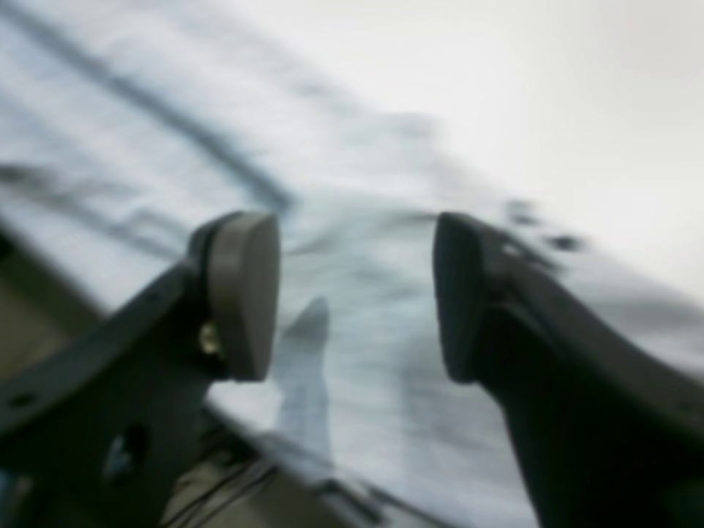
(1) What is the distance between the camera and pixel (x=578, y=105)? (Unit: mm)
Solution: 192 millimetres
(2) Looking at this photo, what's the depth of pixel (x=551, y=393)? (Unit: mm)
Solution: 67 millimetres
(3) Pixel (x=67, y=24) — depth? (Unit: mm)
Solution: 254 millimetres
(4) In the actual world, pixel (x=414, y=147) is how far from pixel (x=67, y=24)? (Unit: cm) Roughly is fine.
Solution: 24 centimetres
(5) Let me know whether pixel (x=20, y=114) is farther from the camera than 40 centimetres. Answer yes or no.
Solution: no
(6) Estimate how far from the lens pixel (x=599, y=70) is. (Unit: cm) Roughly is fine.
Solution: 19 centimetres
